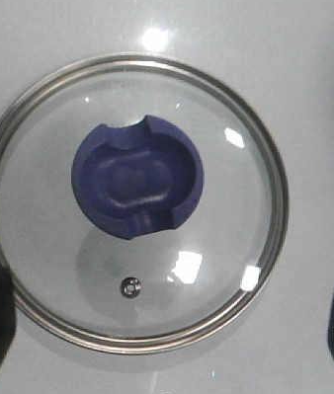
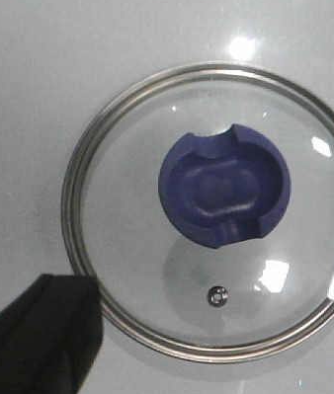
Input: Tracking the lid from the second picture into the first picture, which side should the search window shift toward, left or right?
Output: left
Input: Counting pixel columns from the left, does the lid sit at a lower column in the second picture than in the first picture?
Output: no
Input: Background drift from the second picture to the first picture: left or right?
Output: left
